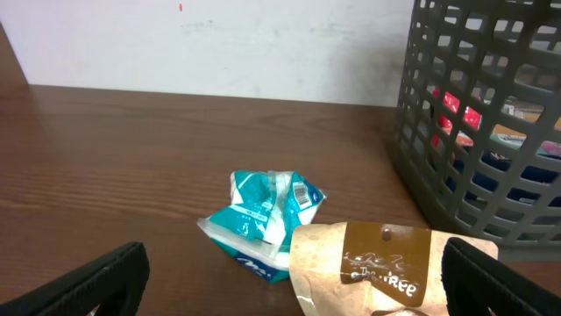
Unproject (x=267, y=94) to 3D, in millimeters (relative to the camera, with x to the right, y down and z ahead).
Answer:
(-31, -137, 609)

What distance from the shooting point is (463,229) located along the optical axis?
10.54 inches

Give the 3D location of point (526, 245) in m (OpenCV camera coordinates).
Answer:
(0.223, 0.079, 0.258)

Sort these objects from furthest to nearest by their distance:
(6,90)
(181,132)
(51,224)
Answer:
(6,90) > (181,132) > (51,224)

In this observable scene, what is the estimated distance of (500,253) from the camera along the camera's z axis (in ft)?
0.892

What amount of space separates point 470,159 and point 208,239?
0.258m

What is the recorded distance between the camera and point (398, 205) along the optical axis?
0.352m

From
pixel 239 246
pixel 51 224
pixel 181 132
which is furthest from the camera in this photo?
pixel 181 132

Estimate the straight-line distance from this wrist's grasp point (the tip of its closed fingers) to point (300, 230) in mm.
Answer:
145

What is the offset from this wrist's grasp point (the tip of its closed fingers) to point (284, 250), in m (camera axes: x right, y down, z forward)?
(0.003, 0.045, 0.148)

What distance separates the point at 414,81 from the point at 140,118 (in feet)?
1.479

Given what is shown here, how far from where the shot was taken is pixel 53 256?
10.60 inches

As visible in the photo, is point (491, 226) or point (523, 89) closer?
point (523, 89)

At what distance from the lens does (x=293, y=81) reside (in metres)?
0.590

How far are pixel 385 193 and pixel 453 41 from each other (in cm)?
19.2

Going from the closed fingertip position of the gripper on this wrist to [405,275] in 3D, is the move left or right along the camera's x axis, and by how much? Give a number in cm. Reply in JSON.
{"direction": "right", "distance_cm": 9.8}

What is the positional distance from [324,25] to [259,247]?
0.445 meters

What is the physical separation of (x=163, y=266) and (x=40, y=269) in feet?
0.360

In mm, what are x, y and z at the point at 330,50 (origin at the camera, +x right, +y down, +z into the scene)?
(94, -210, 553)

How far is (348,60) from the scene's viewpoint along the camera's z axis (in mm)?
560

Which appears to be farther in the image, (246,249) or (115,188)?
(115,188)

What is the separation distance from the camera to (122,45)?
0.571 meters

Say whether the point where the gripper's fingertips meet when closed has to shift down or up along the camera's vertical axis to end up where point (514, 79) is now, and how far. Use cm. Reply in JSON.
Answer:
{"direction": "up", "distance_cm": 8.8}

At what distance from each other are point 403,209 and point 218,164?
253mm

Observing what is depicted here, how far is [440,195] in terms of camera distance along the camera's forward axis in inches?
11.55

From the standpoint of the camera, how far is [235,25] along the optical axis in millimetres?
539

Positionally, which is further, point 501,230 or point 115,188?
point 115,188
